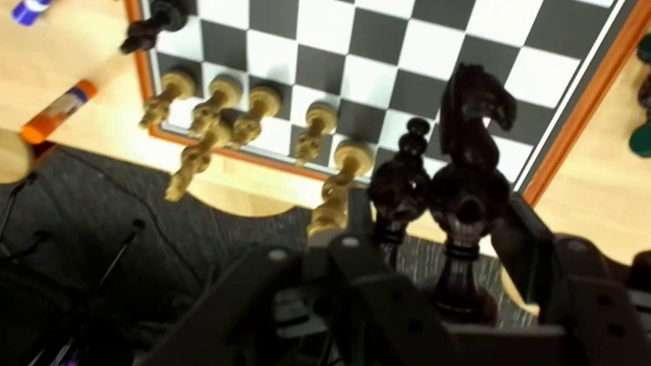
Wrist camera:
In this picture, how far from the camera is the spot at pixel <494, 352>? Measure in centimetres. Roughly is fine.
9 centimetres
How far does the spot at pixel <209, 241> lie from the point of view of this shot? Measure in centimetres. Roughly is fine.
230 centimetres
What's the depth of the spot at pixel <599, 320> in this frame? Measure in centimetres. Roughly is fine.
9 centimetres
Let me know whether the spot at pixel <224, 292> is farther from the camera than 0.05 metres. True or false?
true
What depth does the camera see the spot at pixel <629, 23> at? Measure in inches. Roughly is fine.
11 inches
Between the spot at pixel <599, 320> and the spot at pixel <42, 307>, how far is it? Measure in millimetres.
2333 millimetres
